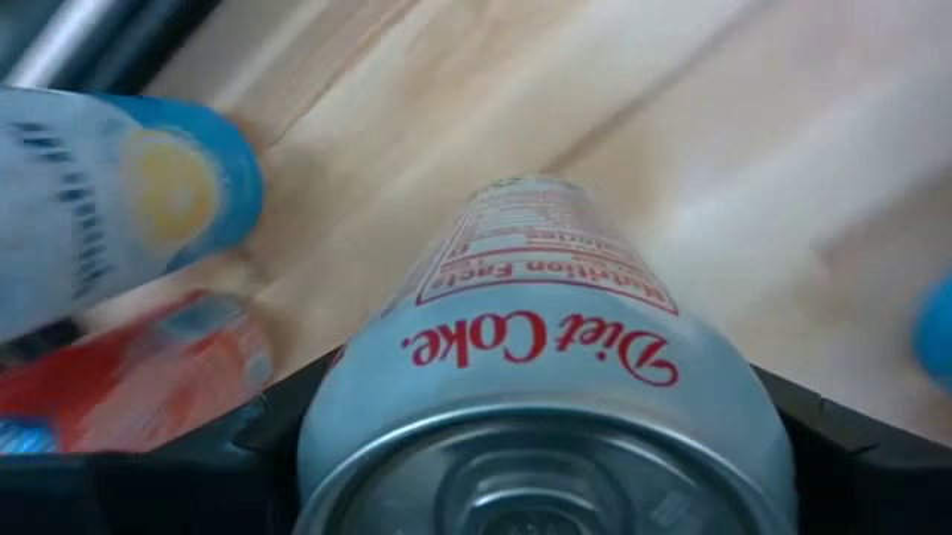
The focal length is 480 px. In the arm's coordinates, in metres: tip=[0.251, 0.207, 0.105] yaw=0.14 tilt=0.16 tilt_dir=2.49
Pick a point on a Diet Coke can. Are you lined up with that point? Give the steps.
Diet Coke can: at (543, 372)
Spot straight below the gripper: (524, 356)
Error right in the picture ≈ 0.003 m
Error up in the picture ≈ 0.020 m (measured in the arm's xy plane; from this camera angle, the point appears below the landing spot)
Picture right, in the arm's axes = (cos(yaw), sin(yaw)) = (cos(0.14), sin(0.14)) = (0.990, 0.140)
Picture up, in the arm's axes = (-sin(yaw), cos(yaw)) = (-0.140, 0.990)
Move = error right × picture right + error up × picture up = 0.003 × (0.990, 0.140) + 0.020 × (-0.140, 0.990) = (0.000, 0.020) m
Target = tip + move = (0.251, 0.207) + (0.000, 0.020) = (0.251, 0.227) m
Length of the move = √(0.000² + 0.020²) = 0.02000 m
Lined up (within 0.02 m)? 0.02000 ≥ 0.02, so no
